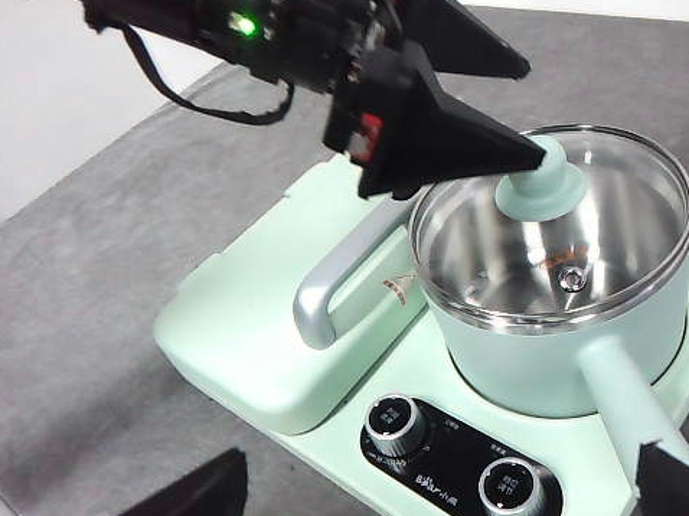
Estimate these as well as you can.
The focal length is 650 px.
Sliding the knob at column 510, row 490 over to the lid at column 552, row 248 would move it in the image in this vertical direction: up.
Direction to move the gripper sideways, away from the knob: left.
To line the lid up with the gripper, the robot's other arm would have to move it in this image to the left.
